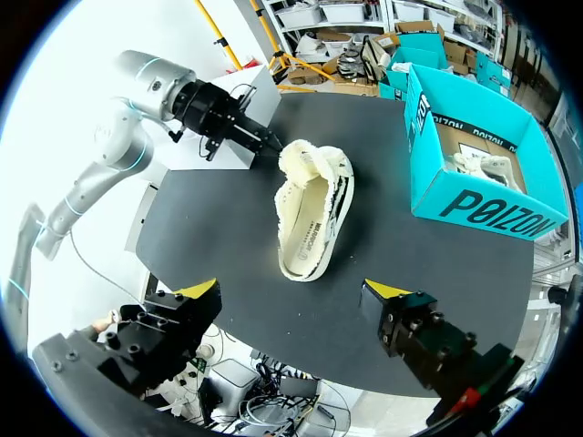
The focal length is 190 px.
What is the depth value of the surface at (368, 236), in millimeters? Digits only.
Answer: 322
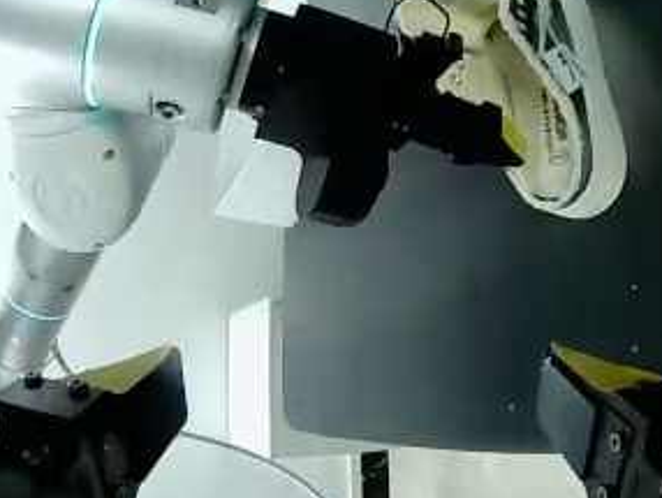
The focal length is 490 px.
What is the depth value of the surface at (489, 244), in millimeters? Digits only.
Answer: 420
